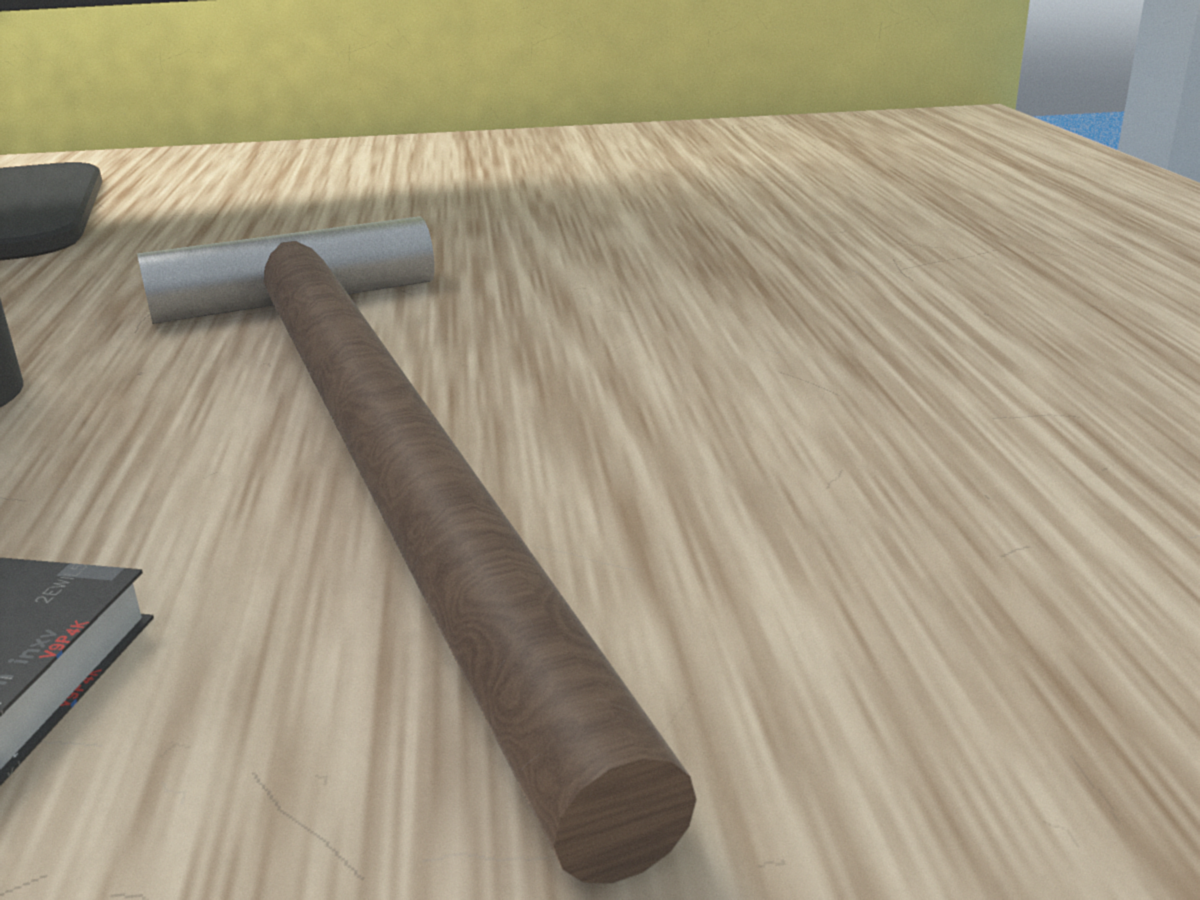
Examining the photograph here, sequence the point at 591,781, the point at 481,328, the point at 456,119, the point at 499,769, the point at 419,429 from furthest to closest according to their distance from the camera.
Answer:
the point at 456,119
the point at 481,328
the point at 419,429
the point at 499,769
the point at 591,781

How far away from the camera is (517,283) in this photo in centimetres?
46.8

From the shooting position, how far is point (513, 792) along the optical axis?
0.206 meters

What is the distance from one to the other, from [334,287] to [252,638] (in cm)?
17.4

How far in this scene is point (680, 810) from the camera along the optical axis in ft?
0.606

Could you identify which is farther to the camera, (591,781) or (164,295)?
(164,295)

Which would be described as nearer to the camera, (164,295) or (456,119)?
(164,295)

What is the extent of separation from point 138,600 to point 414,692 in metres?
0.079

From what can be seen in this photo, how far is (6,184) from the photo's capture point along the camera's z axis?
61.1cm

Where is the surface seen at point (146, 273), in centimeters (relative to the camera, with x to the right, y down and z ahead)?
(-16.8, -6.6, 42.1)

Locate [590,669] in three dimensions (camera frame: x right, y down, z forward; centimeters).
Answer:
(-0.2, 3.8, 19.8)

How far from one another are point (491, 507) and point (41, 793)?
0.104 metres

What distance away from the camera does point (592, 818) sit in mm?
178

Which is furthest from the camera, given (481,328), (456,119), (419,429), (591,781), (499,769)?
(456,119)

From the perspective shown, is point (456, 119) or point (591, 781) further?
point (456, 119)

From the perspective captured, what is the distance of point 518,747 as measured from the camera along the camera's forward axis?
19.1cm

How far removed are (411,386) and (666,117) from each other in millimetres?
505

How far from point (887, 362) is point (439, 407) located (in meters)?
0.150

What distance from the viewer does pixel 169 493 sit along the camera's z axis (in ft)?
1.025

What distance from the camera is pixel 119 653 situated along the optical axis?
0.808 ft

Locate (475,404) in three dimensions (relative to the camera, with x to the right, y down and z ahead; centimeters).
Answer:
(-4.0, -1.4, 36.0)

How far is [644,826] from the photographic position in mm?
183

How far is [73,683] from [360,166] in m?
0.490
